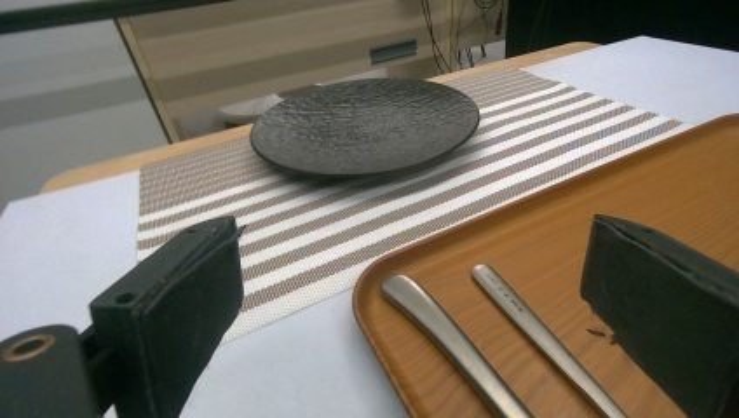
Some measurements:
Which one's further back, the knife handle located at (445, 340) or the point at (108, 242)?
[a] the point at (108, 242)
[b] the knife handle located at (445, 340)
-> a
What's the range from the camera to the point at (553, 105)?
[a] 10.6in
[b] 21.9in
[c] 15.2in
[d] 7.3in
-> c
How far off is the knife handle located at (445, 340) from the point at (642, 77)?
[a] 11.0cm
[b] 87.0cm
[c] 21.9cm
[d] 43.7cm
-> d
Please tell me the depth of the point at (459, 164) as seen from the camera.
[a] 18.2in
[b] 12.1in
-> b
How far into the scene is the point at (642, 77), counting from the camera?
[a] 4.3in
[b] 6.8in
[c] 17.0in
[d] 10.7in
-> c
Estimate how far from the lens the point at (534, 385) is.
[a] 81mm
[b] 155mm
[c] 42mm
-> b
